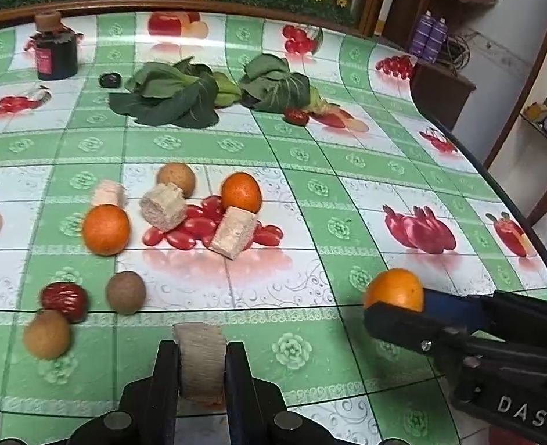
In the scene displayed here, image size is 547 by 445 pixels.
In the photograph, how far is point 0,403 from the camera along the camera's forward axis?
116mm

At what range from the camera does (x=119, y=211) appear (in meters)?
0.197

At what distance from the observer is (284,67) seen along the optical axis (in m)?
0.436

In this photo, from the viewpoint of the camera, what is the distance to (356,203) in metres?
0.315

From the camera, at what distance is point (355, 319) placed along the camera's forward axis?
0.220 meters

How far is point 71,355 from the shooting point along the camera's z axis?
0.489ft

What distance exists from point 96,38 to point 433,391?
58.2 centimetres

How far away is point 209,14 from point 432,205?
1.327 feet

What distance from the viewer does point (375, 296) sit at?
181mm

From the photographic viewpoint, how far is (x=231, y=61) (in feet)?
1.652

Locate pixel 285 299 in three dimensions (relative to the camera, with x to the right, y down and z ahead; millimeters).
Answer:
(8, 46, 215)

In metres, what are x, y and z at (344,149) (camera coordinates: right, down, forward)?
(0.080, -0.082, 0.388)

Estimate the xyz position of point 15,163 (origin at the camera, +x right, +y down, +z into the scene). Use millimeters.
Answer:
(-210, -57, 240)

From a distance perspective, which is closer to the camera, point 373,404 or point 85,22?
point 373,404

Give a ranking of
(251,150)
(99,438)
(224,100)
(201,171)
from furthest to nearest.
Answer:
(224,100)
(251,150)
(201,171)
(99,438)

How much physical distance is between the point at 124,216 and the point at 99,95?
0.774ft

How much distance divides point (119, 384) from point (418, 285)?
16.2 cm

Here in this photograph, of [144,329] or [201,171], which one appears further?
[201,171]

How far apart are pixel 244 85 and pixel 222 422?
362 millimetres

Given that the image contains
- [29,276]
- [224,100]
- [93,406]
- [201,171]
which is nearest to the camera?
[93,406]

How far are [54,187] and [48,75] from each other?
0.785 ft

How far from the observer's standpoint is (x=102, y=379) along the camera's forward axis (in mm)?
146

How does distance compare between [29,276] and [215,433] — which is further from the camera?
[29,276]
